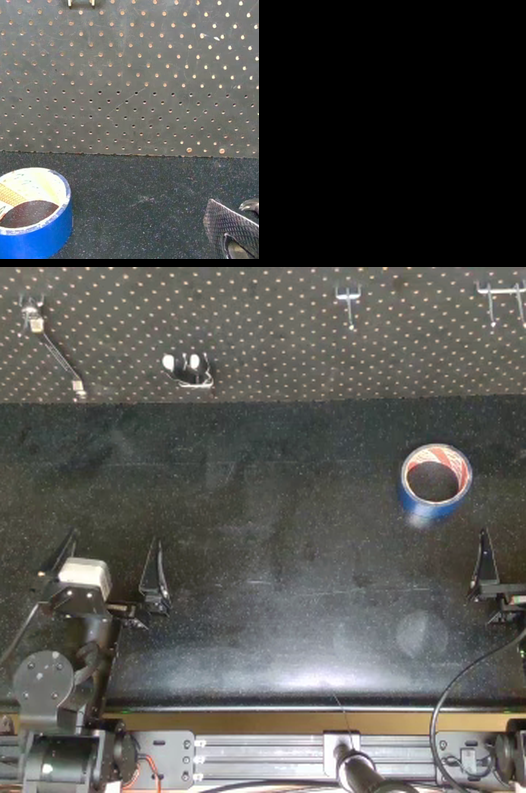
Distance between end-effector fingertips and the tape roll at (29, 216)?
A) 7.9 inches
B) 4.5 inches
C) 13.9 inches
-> A
